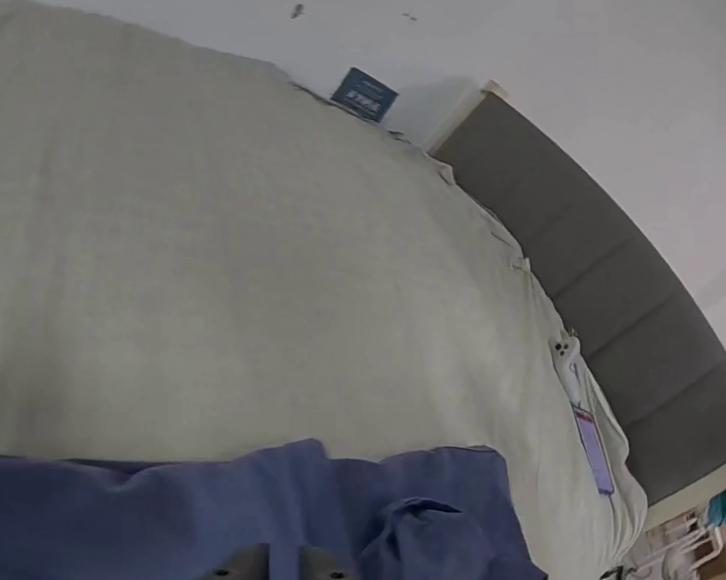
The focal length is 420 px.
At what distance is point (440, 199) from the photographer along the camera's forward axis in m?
0.92

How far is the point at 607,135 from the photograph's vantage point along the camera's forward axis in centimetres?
161.8

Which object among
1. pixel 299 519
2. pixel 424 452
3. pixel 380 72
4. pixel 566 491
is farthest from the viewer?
pixel 380 72

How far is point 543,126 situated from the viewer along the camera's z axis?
1489 millimetres

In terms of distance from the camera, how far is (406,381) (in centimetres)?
41.3

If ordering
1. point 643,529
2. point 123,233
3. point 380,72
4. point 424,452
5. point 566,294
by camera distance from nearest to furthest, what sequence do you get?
point 123,233 → point 424,452 → point 643,529 → point 566,294 → point 380,72

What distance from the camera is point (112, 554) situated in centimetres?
13.8

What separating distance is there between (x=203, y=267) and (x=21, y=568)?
0.26m

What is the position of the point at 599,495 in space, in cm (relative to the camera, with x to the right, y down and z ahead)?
(39.5, 30.6, 56.4)

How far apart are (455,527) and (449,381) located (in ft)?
0.73

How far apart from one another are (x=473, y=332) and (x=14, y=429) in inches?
21.58

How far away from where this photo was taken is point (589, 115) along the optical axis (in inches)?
59.22

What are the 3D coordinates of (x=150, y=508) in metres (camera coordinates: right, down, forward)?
(-0.099, 0.103, 0.163)

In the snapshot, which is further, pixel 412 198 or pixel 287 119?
pixel 412 198

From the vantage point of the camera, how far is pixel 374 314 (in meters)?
0.45

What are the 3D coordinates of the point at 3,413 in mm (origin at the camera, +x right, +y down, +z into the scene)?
(-182, 57, 154)

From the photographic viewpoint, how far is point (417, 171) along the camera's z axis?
98.8 cm

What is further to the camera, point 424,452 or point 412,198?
point 412,198

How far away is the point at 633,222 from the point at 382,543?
0.89 meters

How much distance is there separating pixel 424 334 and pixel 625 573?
212.3cm

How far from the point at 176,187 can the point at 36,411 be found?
0.861 feet

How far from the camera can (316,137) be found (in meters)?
0.73

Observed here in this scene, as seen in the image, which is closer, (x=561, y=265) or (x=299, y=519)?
(x=299, y=519)
